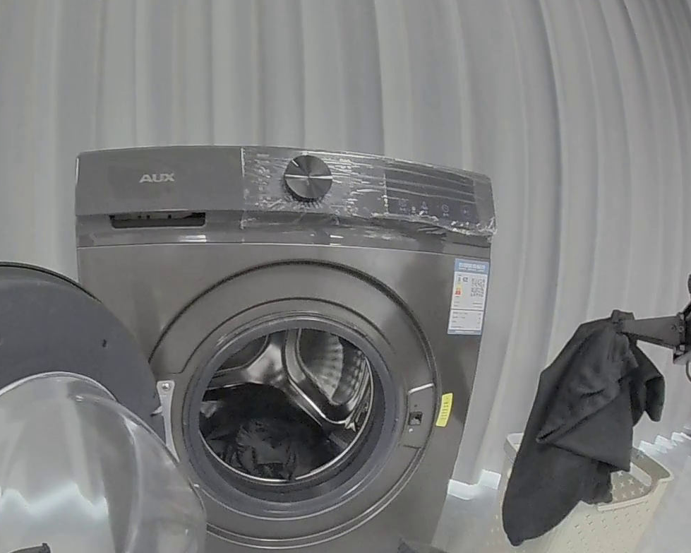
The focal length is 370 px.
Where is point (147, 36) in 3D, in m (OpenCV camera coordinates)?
(-0.440, -0.647, 0.787)

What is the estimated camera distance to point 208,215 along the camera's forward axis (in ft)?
1.447

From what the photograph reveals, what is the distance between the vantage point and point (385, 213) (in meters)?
0.518

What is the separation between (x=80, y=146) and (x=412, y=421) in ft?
3.176

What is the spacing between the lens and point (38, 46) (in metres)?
0.653

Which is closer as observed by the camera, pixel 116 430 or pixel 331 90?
pixel 116 430

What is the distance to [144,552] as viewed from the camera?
27.8 cm

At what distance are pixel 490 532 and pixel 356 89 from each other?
116.3 cm

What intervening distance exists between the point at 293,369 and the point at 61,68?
931 millimetres

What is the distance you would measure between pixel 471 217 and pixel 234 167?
34.6 cm

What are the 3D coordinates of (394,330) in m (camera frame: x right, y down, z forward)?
(0.073, 0.078, 0.552)

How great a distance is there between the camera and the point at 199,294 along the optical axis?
1.471 ft

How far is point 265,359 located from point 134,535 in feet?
1.621

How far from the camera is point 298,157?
18.87 inches

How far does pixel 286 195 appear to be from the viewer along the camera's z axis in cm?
47.3

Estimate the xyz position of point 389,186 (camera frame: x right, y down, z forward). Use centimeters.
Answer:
(6.3, -12.4, 52.8)

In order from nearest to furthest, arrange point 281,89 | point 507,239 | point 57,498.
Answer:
point 57,498 → point 281,89 → point 507,239

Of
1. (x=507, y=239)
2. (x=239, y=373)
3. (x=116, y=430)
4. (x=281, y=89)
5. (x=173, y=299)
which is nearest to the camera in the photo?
(x=116, y=430)

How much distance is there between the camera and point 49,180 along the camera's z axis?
69.1 cm

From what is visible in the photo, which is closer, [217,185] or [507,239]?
[217,185]

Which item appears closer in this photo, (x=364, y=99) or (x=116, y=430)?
(x=116, y=430)

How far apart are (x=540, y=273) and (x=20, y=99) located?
5.041ft

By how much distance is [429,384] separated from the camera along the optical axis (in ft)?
1.902
